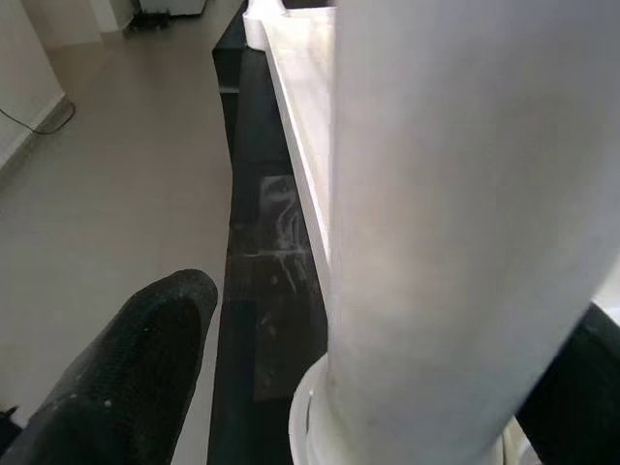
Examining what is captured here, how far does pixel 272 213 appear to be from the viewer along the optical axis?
0.838 ft

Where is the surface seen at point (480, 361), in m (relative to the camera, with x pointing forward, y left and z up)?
(0.065, -0.028, -0.021)

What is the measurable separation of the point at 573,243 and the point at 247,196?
0.235 m

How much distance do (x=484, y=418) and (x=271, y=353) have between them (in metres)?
0.123

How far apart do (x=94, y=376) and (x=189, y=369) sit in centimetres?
2.1

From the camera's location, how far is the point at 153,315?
0.074 meters

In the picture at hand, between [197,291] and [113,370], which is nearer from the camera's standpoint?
[113,370]

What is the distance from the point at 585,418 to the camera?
0.066 metres

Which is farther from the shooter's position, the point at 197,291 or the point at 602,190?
the point at 197,291

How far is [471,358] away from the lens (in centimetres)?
6.5

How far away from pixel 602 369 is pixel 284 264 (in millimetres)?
170

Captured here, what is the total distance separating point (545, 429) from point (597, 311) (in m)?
0.023

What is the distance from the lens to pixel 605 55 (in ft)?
0.177

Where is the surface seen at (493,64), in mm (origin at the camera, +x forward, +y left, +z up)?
(55, -25, 24)

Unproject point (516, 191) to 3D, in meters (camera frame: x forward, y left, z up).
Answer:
(0.054, -0.028, 0.006)

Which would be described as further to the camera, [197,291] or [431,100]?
[197,291]

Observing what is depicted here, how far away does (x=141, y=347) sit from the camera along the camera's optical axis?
6.7cm

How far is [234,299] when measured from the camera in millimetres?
210

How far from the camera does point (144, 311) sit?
0.075 meters

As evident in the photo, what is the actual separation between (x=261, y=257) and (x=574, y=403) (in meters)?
0.180

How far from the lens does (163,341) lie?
0.236ft
